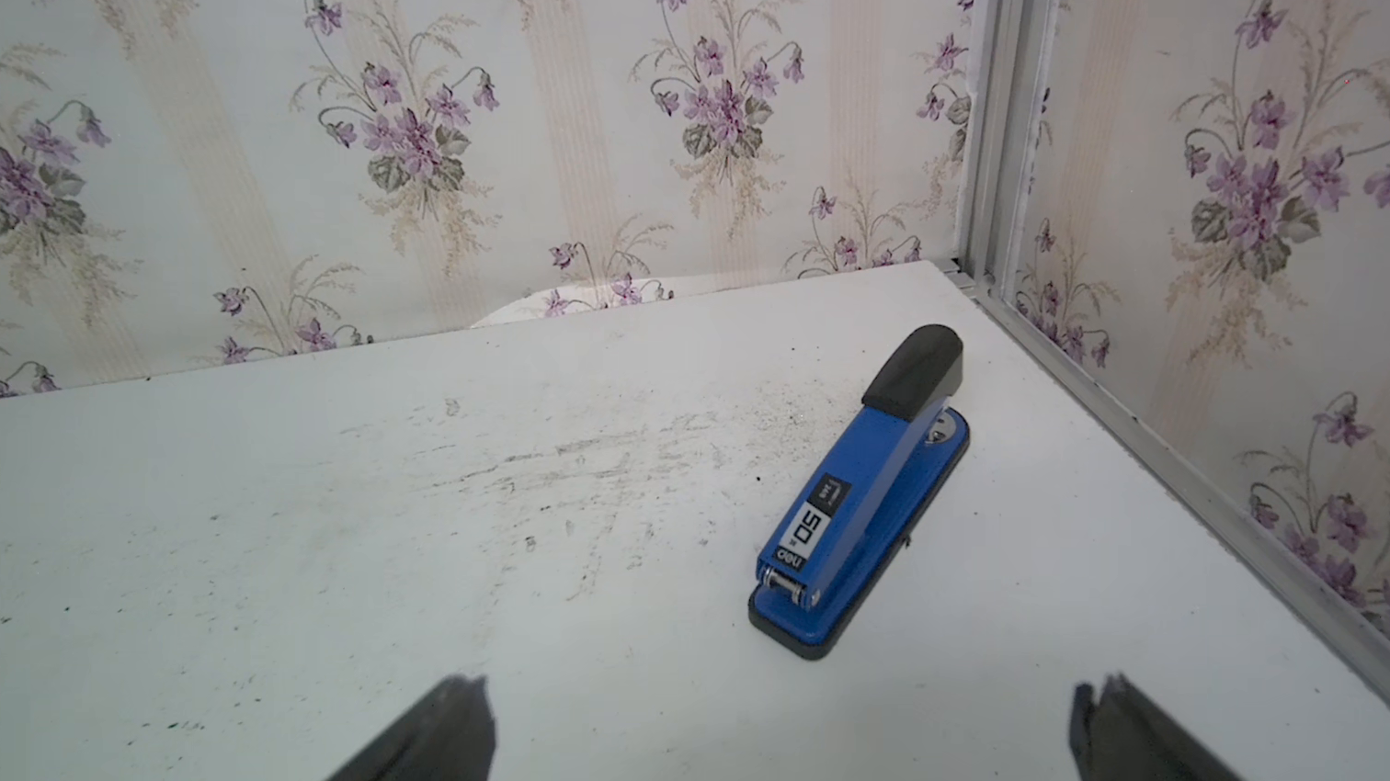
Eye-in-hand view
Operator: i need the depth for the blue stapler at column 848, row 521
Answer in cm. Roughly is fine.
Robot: 24
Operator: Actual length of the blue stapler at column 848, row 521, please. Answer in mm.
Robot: 150
